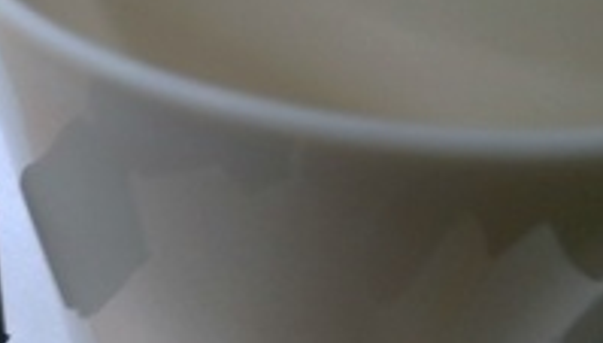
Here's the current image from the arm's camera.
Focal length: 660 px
1. Is the surface at (10, 244) less than 0.3m out from the lens? Yes or no?
yes
2. Is the surface at (146, 298) less than 0.076m out from the lens? Yes or no?
yes
3. Is the surface at (262, 40) less than 0.061m out from the lens? Yes or no?
no
4. Is the surface at (110, 4) less than 0.04m out from the lens? Yes or no?
no
